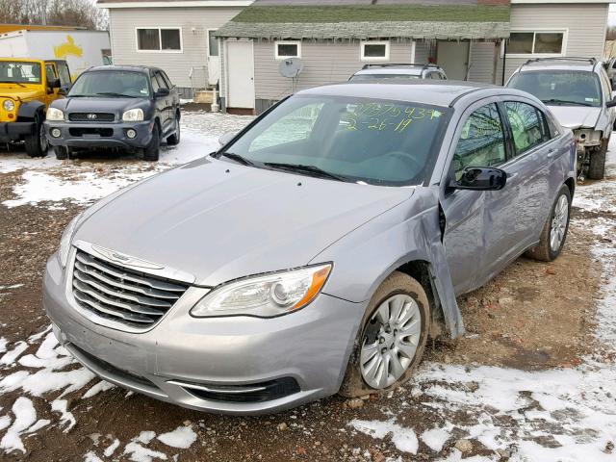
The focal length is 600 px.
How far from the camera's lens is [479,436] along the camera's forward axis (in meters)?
3.03

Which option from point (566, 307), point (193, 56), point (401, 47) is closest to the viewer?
point (566, 307)

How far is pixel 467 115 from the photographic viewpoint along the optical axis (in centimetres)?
396

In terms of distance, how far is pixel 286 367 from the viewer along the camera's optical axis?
8.84 ft

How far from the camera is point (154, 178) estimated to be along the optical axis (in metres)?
3.96

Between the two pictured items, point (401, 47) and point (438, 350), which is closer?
point (438, 350)

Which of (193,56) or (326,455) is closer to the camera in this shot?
(326,455)

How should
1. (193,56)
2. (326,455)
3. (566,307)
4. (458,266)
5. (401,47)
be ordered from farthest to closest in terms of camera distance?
1. (193,56)
2. (401,47)
3. (566,307)
4. (458,266)
5. (326,455)

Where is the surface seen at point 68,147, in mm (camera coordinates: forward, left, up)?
(10914, 4364, 1519)

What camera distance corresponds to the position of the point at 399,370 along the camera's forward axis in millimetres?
3363

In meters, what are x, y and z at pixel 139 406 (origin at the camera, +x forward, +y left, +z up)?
(3.21, 0.91, -0.94)

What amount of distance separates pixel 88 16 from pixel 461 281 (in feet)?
236

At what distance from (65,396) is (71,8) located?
238 ft

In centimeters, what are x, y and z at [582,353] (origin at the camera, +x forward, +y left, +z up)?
(396, -182, -81)

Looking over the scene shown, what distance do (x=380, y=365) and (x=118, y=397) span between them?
144cm

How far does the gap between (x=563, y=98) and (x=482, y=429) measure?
8.17 m

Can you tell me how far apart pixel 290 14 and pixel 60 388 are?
60.9 ft

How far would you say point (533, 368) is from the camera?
377cm

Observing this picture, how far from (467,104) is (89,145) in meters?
7.86

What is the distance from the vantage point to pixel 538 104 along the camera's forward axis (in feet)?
17.2

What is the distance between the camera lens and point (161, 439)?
2961 mm

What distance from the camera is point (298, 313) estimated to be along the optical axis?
2701mm

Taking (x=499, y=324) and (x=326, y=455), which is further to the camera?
(x=499, y=324)
